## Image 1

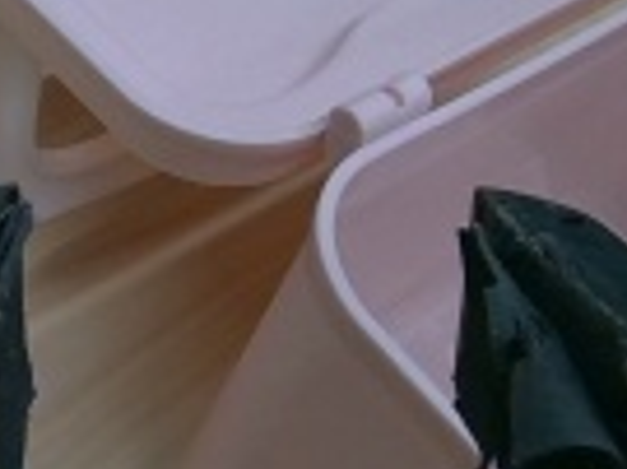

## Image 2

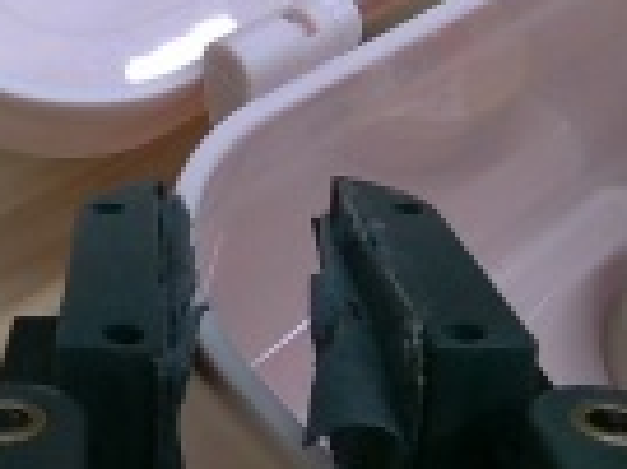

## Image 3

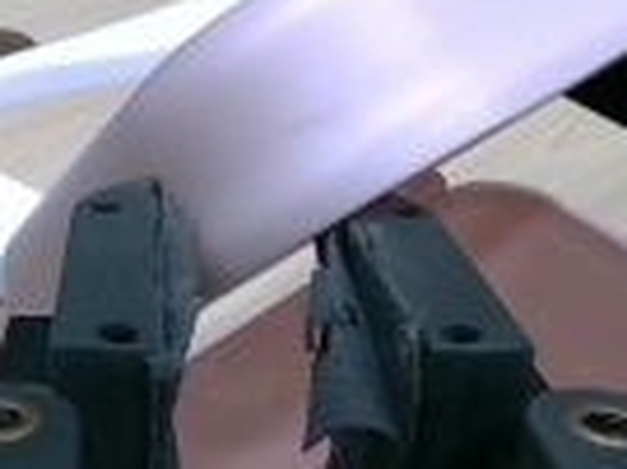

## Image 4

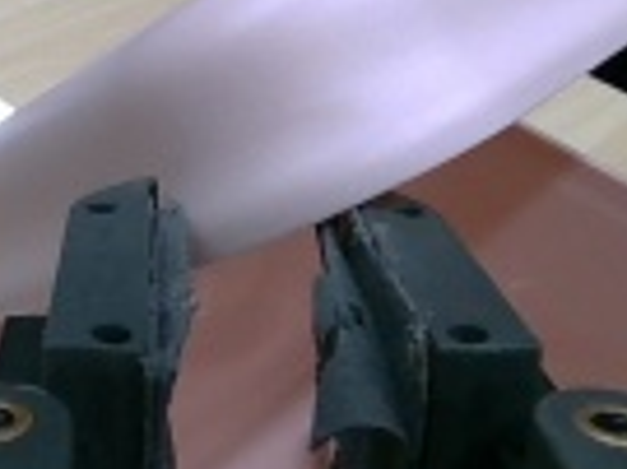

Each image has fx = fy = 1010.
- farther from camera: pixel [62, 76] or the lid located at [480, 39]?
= pixel [62, 76]
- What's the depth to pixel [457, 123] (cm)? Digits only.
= 9.6
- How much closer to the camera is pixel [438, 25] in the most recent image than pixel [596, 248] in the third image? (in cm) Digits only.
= 22.8
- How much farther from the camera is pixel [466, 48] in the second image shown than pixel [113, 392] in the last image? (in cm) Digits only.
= 9.5
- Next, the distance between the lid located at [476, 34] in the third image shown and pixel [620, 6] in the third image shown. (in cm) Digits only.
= 2.5
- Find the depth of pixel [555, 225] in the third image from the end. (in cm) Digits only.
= 27.7
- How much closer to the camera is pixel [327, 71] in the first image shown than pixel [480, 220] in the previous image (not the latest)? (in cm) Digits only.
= 10.4
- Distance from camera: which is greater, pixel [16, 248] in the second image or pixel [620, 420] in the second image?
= pixel [16, 248] in the second image
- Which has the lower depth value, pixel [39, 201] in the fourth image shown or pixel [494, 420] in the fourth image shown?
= pixel [494, 420] in the fourth image shown
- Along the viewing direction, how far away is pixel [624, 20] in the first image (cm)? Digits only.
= 24.2
